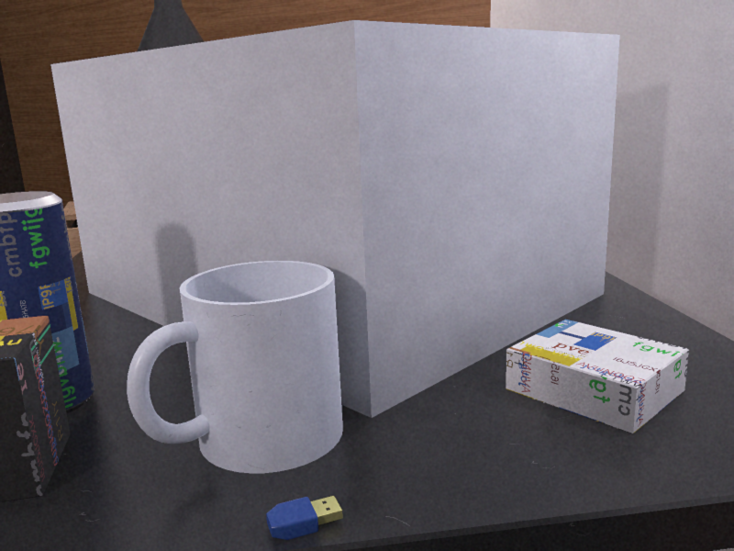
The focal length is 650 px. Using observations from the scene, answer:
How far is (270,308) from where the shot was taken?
0.311 meters

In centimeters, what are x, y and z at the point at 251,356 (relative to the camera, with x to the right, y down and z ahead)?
(-5.6, 3.9, 31.6)

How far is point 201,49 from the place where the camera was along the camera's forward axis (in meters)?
0.423

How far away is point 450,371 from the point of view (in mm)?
436

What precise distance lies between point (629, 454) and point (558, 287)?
205 mm

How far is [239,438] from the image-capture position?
0.330 m

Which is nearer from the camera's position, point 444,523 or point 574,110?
point 444,523

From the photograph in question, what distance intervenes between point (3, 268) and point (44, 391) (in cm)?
8.0

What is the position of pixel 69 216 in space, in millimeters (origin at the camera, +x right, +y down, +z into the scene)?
(-952, -189, 2082)

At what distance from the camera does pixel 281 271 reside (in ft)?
1.261

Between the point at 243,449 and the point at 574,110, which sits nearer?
the point at 243,449

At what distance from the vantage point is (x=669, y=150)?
2.206 ft

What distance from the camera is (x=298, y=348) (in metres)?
0.323

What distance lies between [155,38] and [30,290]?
446 mm

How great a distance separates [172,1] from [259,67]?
0.425m

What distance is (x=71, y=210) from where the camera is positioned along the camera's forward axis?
7.081 ft
